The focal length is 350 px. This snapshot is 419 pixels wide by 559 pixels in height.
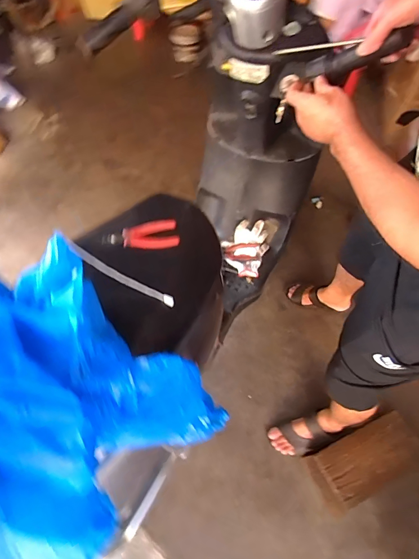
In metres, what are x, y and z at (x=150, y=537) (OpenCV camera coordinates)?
(-0.167, 0.724, 0.996)

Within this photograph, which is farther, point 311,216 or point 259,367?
point 311,216

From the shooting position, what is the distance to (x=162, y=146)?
6.788 feet

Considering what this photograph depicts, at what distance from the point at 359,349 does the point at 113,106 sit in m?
2.480

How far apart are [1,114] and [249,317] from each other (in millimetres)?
2151

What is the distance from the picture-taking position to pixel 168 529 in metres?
1.010

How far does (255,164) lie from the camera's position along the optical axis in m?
1.087

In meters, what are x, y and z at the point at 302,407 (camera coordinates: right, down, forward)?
(0.319, 0.436, 1.214)

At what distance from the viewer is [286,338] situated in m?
1.380

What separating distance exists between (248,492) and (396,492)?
1.497ft

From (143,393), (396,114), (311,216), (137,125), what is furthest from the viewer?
(137,125)

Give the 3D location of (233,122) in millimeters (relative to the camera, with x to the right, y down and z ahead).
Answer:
(75, -494, 1118)

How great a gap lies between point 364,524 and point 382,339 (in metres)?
0.738

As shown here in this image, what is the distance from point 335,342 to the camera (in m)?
1.344

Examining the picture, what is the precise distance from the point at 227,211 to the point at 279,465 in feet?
2.710

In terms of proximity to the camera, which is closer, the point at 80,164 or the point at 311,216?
the point at 311,216

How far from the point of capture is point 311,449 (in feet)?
3.548

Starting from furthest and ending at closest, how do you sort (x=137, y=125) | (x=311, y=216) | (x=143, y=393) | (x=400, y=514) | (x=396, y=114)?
(x=137, y=125) > (x=396, y=114) > (x=311, y=216) > (x=400, y=514) > (x=143, y=393)

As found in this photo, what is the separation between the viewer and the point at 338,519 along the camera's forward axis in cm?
100.7

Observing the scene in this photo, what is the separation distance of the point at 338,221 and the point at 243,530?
136.3cm

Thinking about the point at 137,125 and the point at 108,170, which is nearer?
the point at 108,170

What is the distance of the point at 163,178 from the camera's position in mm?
1921

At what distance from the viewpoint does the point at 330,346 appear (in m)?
1.344
